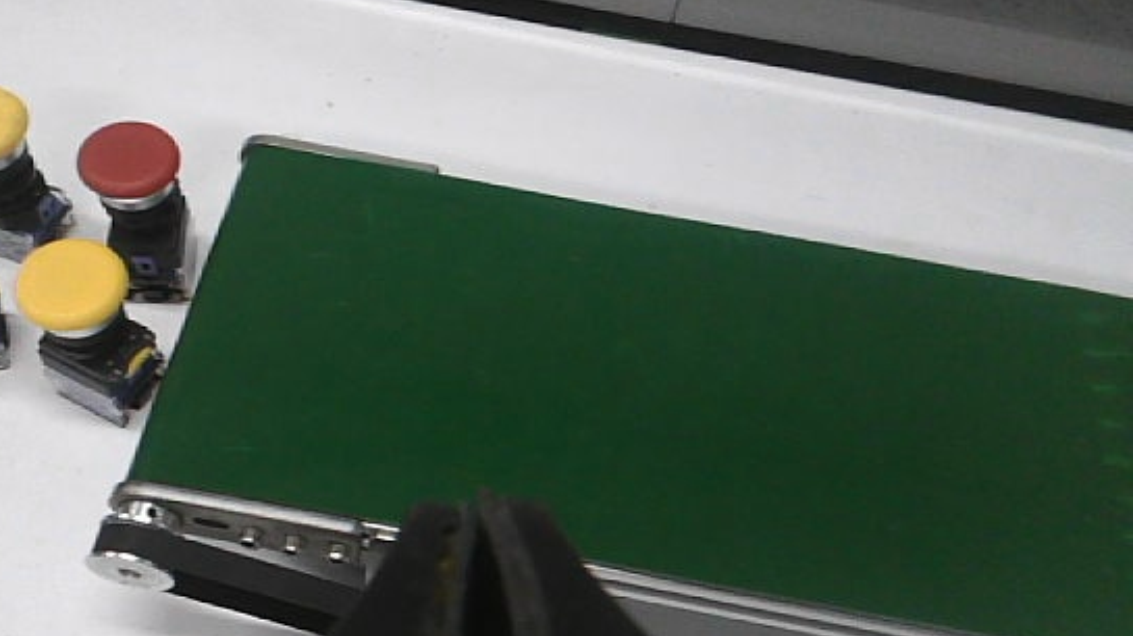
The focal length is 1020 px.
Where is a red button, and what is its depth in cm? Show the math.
Location: (132, 156)
Endpoints: (77, 161), (179, 161)
Size in the image = 179 − 77 = 102 px
Real size ≈ 3.7 cm
Distance = focal length × real size / size in the image = 1020 × 3.7 / 102 = 37.0 cm
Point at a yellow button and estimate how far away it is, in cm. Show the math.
Location: (73, 281)
Endpoints: (17, 285), (127, 285)
Size in the image = 127 − 17 = 110 px
Real size ≈ 3.6 cm
Distance = focal length × real size / size in the image = 1020 × 3.6 / 110 = 33.4 cm
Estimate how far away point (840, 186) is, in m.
0.512
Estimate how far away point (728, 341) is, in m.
0.374
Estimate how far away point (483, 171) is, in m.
0.498
